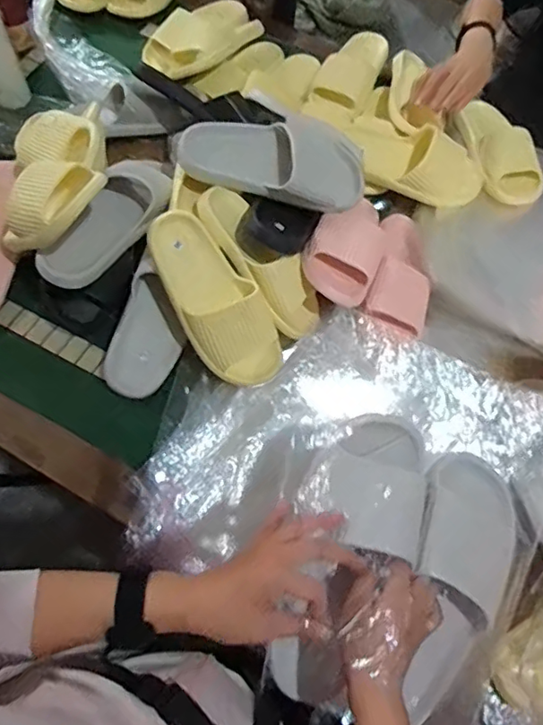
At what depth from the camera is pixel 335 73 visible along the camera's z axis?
3.150 feet

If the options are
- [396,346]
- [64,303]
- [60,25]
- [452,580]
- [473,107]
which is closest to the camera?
[452,580]

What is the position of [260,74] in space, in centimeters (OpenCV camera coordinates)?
(-2.0, -50.1, 96.3)

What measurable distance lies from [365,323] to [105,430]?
37.8 cm

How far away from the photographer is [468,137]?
35.62 inches

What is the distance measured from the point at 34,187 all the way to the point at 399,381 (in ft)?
1.595

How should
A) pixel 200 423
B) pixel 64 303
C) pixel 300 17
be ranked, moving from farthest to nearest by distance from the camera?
pixel 300 17 > pixel 64 303 > pixel 200 423

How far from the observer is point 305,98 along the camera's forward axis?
3.138 ft

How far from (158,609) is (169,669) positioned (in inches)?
2.40

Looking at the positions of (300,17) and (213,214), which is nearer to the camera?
(213,214)

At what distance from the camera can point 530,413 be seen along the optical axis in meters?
0.601

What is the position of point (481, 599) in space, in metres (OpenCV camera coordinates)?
(0.190, 0.215, 0.499)

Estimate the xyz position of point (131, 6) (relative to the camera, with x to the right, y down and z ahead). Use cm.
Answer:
(-27.5, -69.8, 108.3)

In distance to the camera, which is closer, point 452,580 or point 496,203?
point 452,580

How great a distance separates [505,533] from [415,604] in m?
0.133

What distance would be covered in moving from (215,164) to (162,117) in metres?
0.234

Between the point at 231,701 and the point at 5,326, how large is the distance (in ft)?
1.968

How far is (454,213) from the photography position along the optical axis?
2.809 feet

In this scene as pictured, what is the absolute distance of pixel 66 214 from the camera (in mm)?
623

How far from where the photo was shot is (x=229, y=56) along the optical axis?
0.987m

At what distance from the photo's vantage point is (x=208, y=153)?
75.1cm

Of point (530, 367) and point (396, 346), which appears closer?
point (396, 346)

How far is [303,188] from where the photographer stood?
0.746 meters
